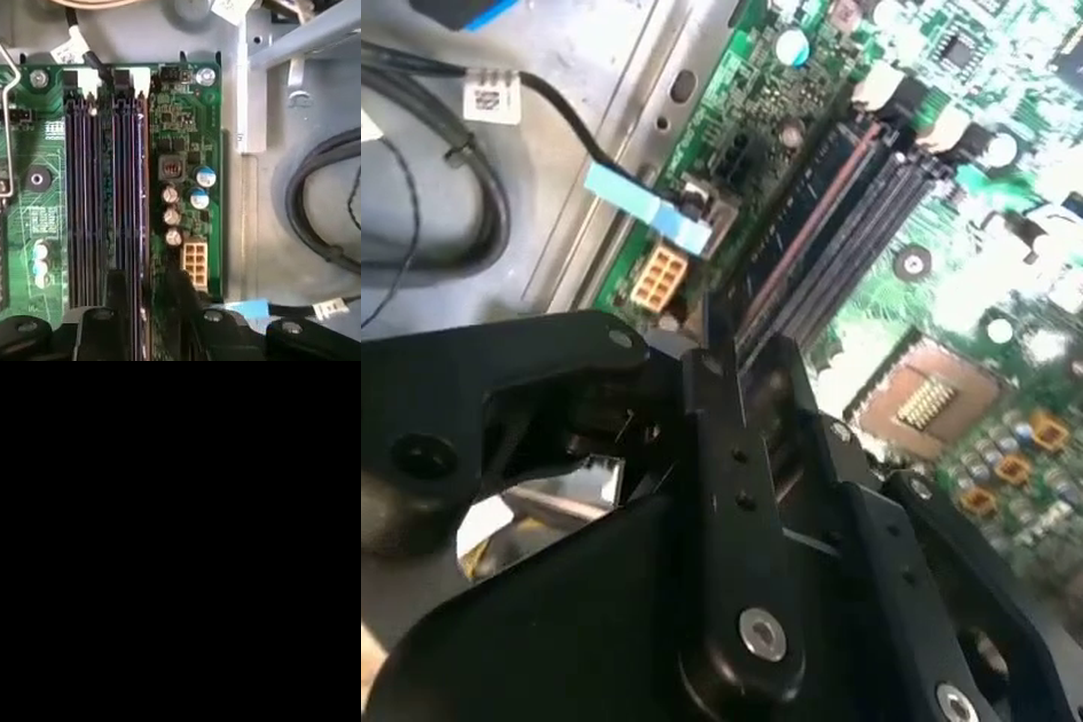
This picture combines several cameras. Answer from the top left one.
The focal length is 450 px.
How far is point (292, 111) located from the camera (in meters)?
0.22

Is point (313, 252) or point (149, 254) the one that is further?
point (313, 252)

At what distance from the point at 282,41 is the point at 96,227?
0.338 feet

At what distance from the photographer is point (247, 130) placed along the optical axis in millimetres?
208

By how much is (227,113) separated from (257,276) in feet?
0.26

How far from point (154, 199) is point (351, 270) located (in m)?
0.10

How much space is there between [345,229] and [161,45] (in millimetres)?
124

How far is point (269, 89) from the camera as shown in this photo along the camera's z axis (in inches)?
8.58

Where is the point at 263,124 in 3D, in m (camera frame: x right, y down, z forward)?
(0.036, -0.025, 0.209)

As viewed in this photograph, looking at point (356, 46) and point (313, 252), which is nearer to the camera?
point (356, 46)

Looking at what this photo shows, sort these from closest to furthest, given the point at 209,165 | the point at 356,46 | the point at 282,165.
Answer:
the point at 356,46
the point at 209,165
the point at 282,165

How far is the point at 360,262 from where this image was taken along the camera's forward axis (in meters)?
0.23

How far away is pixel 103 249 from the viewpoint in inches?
7.55

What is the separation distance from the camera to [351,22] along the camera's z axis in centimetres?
12.0

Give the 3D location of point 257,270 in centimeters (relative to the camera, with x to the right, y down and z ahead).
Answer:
(3.6, 4.3, 22.6)

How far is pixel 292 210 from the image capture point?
21.7 cm

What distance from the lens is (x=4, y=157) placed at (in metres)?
0.19

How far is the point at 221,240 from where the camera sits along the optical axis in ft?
0.69

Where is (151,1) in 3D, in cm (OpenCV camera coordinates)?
(-1.3, -8.1, 20.2)

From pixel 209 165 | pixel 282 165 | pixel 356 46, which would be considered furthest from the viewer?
pixel 282 165

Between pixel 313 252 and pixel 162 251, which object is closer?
pixel 162 251

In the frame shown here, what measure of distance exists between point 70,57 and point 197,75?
0.186 ft

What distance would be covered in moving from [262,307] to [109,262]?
6.6 centimetres
